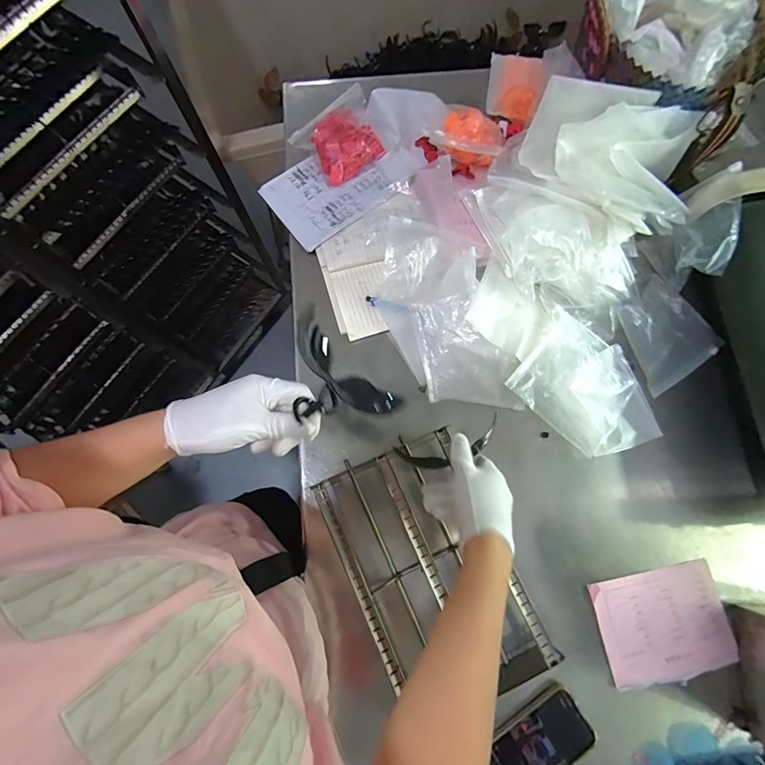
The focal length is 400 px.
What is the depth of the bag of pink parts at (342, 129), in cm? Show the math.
Edge pixels: (290, 144), (361, 86)
True span ~ 15.1 cm
Span in the image = sqrt((361 - 290)**2 + (144 - 86)**2) = 92 px
Distance = focal length * true span / span in the image = 400 * 15.1 / 92 = 65.7 cm
